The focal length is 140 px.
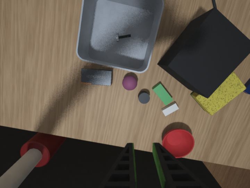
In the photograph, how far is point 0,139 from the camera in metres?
0.666

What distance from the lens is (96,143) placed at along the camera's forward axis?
78.2cm

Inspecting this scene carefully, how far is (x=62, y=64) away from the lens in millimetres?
382

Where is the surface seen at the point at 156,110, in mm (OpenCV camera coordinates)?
(91, 48, 411)

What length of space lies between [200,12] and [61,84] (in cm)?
40.4

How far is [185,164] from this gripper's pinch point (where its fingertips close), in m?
0.802

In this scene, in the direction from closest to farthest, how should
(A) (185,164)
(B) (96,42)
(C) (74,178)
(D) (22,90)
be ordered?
(B) (96,42) < (D) (22,90) < (C) (74,178) < (A) (185,164)

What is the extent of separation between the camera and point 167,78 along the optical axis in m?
0.389

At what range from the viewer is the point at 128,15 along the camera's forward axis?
35.0 centimetres

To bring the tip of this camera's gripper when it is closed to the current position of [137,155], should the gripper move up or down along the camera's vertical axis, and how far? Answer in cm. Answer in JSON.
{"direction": "down", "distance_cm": 28.8}

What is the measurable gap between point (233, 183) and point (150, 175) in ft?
5.307

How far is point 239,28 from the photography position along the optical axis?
1.172 ft

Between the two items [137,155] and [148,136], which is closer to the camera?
[148,136]

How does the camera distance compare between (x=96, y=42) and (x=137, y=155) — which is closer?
(x=96, y=42)

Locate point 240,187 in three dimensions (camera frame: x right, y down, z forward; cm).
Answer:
(131.3, 106.4, 161.7)

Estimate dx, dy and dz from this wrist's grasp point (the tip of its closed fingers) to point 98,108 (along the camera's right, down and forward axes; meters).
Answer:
(-0.088, 0.006, 0.318)

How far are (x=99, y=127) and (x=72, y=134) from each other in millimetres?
85

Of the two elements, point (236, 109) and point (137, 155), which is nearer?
point (236, 109)

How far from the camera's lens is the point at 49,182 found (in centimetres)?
50.8

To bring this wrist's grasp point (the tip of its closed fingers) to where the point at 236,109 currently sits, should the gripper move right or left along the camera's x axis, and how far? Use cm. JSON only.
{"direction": "right", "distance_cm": 31.1}

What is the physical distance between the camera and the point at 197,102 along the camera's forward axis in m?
0.405

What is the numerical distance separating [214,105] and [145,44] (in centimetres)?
24.0

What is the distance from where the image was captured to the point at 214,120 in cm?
41.6

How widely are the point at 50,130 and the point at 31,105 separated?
9.0cm

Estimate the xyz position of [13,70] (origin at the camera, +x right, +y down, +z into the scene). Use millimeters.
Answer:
(-304, -63, 388)

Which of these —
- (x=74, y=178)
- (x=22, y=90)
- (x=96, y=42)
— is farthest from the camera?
(x=74, y=178)

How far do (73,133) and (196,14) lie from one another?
0.466m
